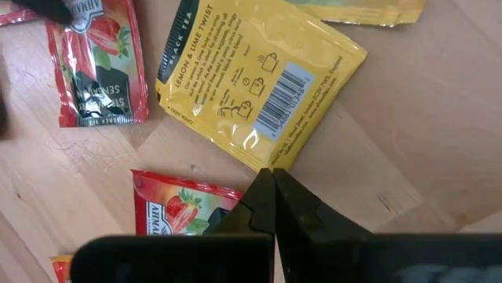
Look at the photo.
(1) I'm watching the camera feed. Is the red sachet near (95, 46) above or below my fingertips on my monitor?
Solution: above
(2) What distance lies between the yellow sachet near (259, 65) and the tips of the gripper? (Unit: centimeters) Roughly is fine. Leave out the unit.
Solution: 5
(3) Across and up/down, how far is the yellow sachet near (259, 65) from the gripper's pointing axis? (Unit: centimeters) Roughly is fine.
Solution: left: 1, up: 5
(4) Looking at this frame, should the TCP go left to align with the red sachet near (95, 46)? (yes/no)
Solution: yes
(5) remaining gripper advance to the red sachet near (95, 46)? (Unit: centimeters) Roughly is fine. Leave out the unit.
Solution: 4
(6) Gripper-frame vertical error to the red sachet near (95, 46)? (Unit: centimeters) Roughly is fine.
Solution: up: 5
